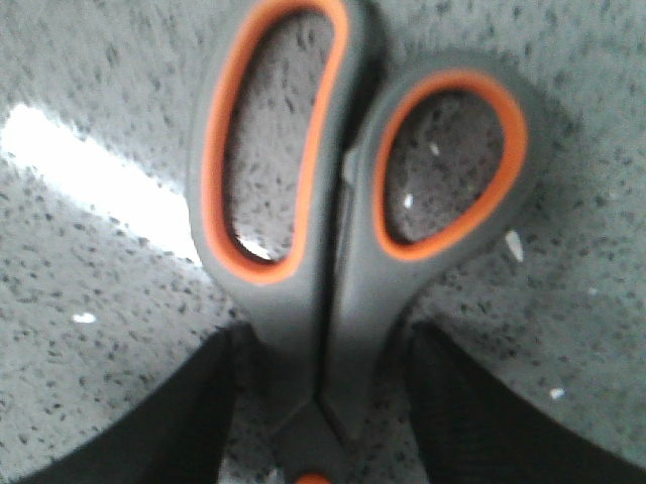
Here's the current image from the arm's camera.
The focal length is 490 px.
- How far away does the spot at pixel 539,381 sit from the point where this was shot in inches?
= 5.0
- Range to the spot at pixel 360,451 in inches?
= 5.1
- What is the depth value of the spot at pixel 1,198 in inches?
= 4.8
